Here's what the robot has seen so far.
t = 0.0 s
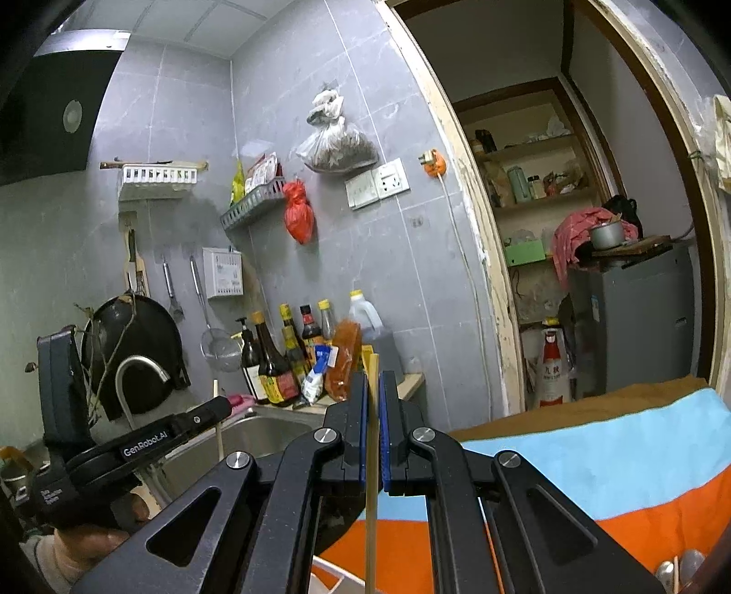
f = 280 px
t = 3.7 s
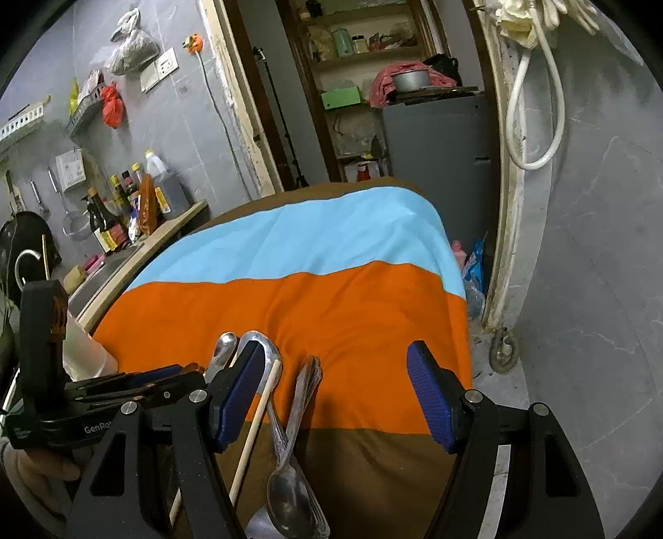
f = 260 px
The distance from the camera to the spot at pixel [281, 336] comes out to 21 cm.
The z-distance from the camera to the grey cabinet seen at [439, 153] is 85 cm.
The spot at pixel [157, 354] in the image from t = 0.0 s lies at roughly 57 cm from the camera.
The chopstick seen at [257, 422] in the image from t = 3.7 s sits 14 cm from the camera.
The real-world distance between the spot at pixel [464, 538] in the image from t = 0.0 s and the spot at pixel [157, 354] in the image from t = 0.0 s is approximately 77 cm.
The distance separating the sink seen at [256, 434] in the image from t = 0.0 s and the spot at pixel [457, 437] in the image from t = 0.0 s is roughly 55 cm.
